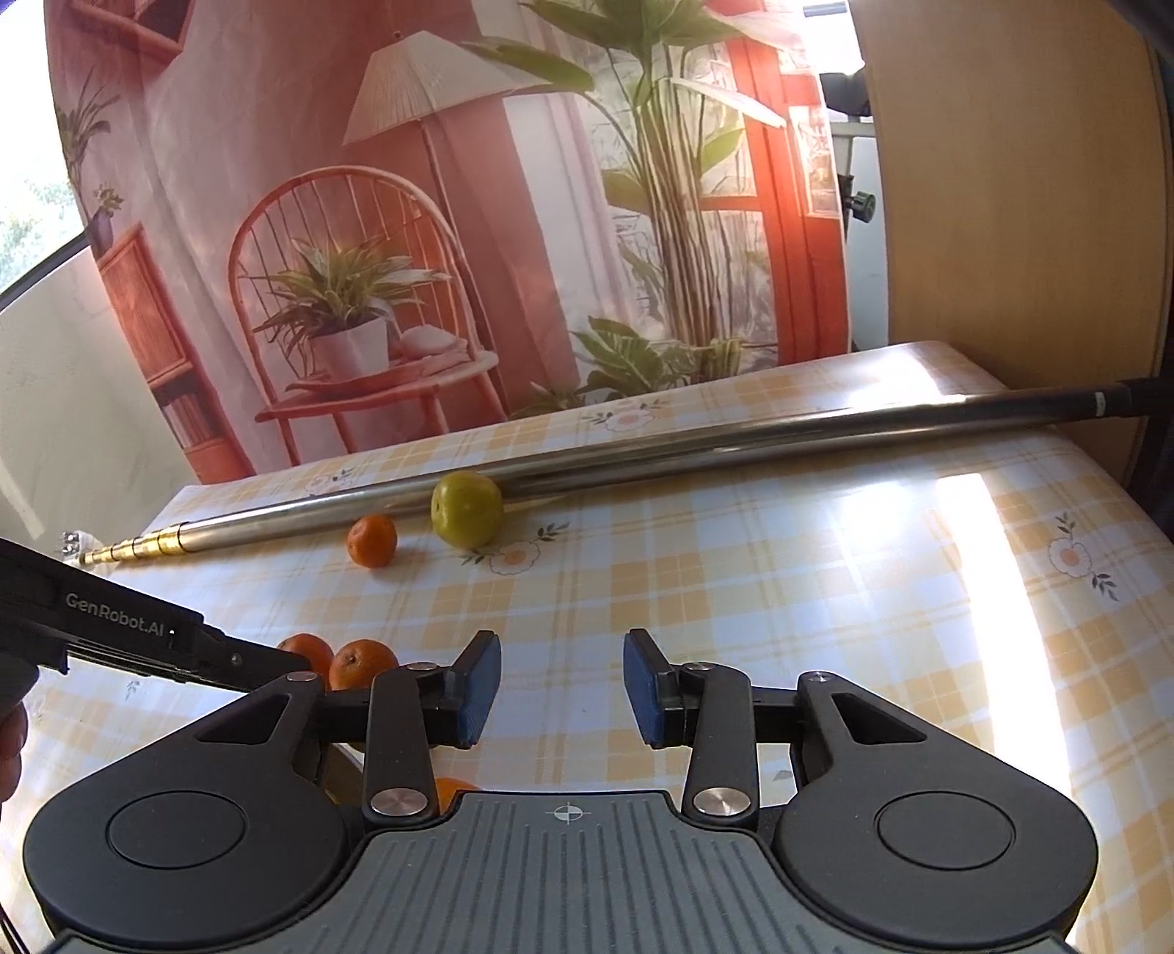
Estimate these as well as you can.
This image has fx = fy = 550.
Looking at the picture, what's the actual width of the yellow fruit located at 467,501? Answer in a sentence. To grasp the yellow fruit located at 467,501, the gripper must open about 4.5 cm.
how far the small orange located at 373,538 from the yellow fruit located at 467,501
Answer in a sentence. The vector from the small orange located at 373,538 to the yellow fruit located at 467,501 has a length of 7.2 cm.
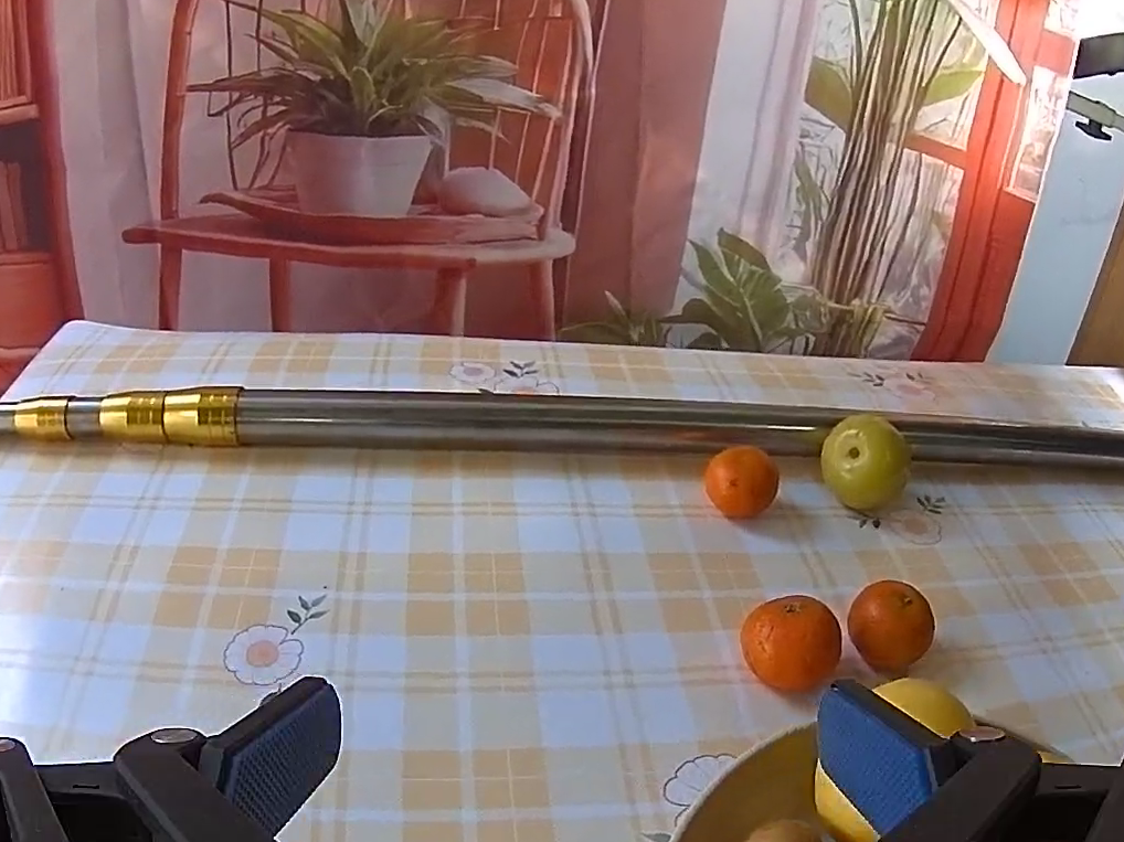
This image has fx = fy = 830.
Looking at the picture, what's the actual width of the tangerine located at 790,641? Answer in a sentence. To grasp the tangerine located at 790,641, the gripper must open about 3.9 cm.
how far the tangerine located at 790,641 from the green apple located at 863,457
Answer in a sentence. The vector from the tangerine located at 790,641 to the green apple located at 863,457 has a length of 13.6 cm.
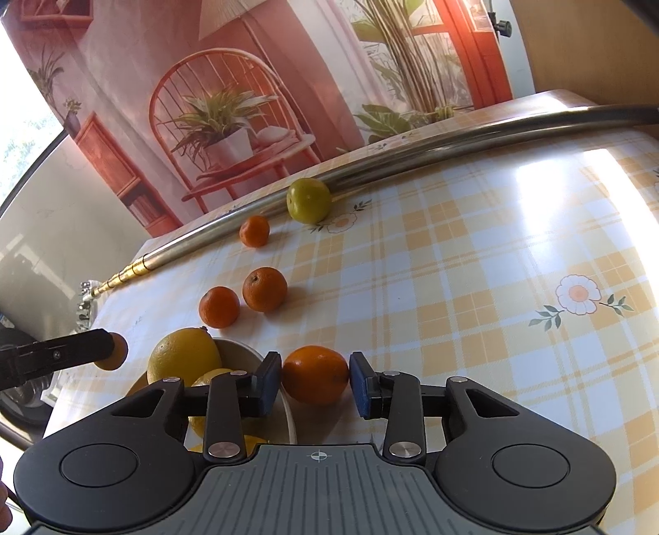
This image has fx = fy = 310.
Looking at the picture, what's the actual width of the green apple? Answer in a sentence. To grasp the green apple, the gripper must open about 4.4 cm.
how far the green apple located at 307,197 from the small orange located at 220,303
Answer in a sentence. The vector from the green apple located at 307,197 to the small orange located at 220,303 has a length of 12.9 cm.
